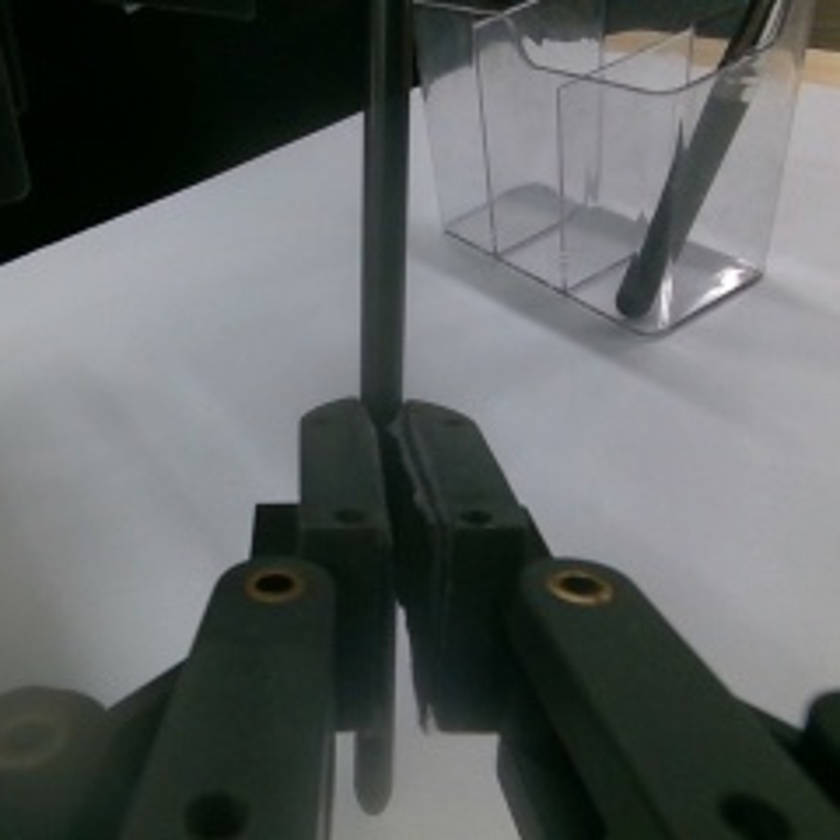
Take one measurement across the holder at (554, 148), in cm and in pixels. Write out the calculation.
Physical size ≈ 13.0 cm
Opposite edges: (432, 168), (782, 168)
Size in the image = 782 - 432 = 350 px
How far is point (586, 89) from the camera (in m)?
0.23
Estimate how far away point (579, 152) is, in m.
0.24
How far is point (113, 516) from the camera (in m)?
0.26
